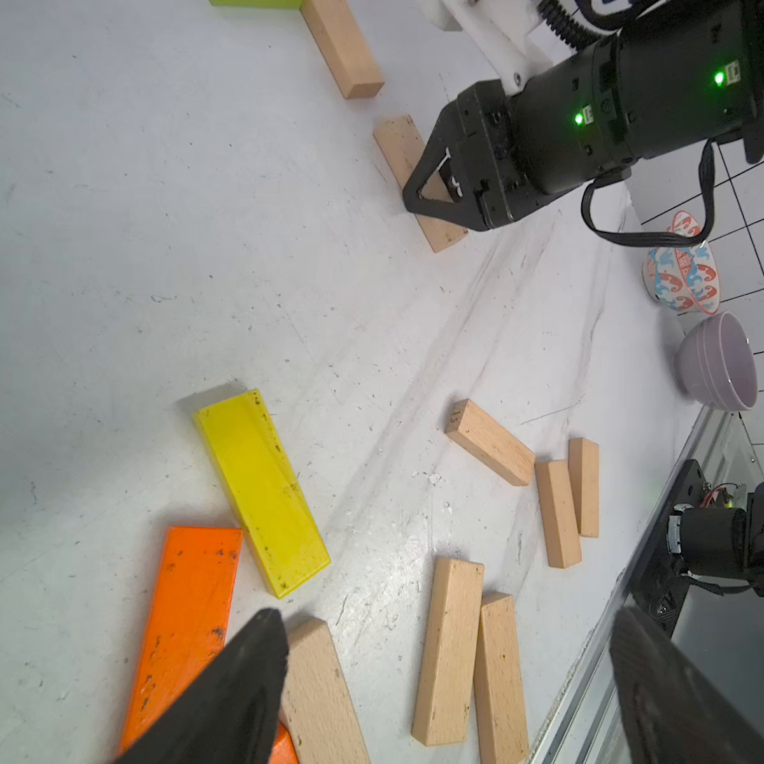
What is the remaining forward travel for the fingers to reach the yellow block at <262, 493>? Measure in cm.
roughly 9.4 cm

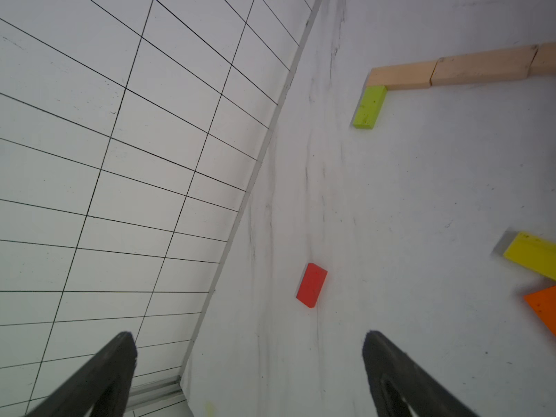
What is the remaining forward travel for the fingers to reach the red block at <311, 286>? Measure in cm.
roughly 21.4 cm

